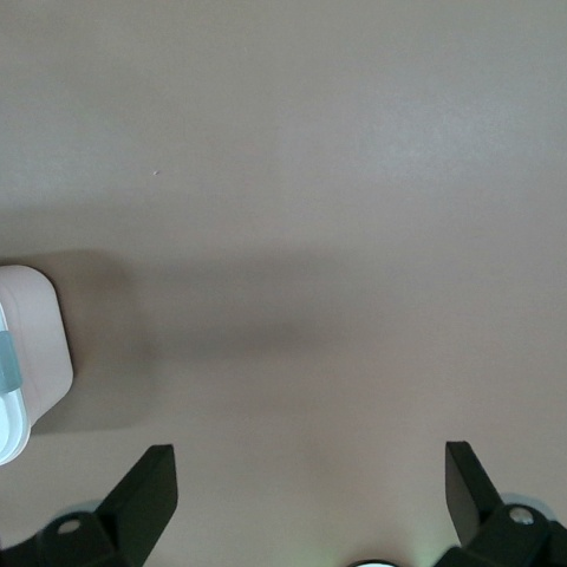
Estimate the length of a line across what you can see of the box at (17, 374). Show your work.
Real size ≈ 22.5 cm
Endpoints: (17, 266), (17, 455)
Size in pixels = 455 - 266 = 189 px
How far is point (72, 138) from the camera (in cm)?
57.2
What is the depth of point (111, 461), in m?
0.669
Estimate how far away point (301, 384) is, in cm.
63.4
